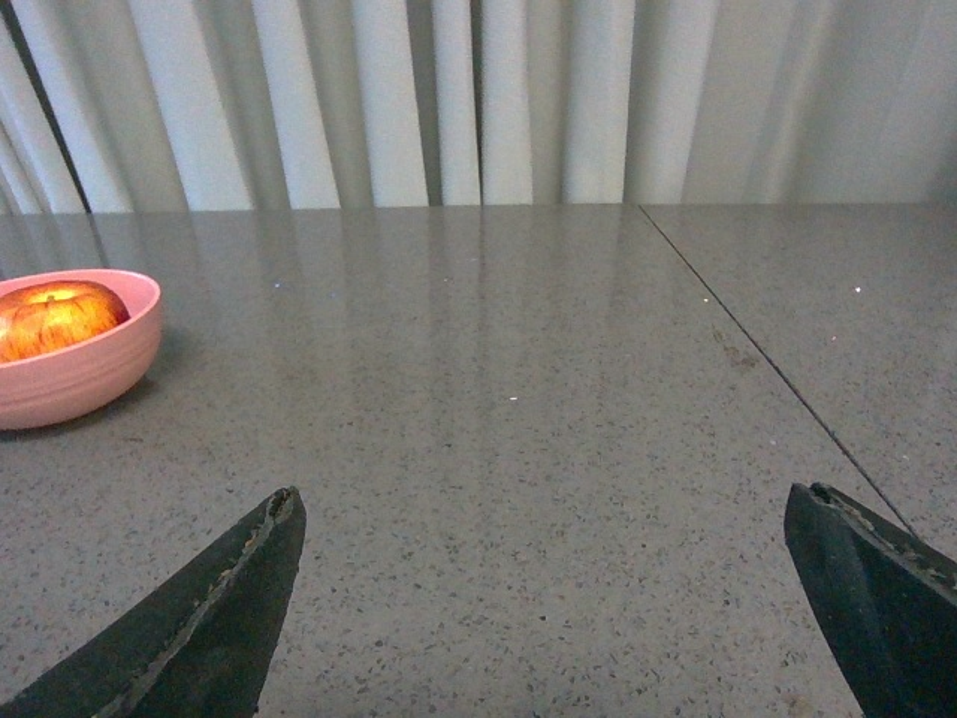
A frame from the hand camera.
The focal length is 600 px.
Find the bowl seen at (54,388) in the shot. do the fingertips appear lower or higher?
lower
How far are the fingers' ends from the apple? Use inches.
approximately 12.7 inches
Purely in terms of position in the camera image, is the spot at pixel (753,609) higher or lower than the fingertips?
lower
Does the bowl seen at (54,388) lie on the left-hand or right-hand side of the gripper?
left
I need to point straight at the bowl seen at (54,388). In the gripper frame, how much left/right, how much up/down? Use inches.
left 8.5 inches, down 3.3 inches
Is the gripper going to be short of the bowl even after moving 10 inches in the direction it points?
no
